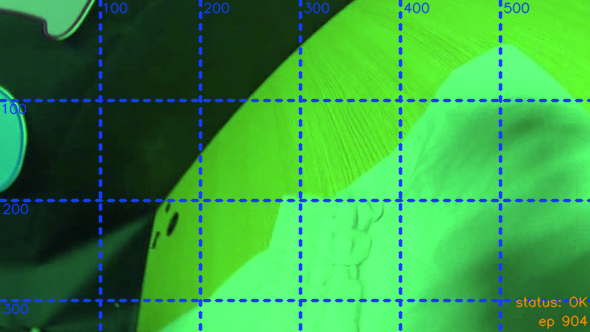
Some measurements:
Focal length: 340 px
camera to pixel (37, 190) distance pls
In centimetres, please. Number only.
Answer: 48.5
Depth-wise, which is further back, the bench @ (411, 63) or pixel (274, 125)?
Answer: pixel (274, 125)
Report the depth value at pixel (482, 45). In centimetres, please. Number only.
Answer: 24.7
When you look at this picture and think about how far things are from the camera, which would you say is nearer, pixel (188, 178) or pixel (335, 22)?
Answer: pixel (335, 22)
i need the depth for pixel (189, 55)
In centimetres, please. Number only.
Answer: 47.0
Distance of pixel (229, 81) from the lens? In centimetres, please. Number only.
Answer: 53.5
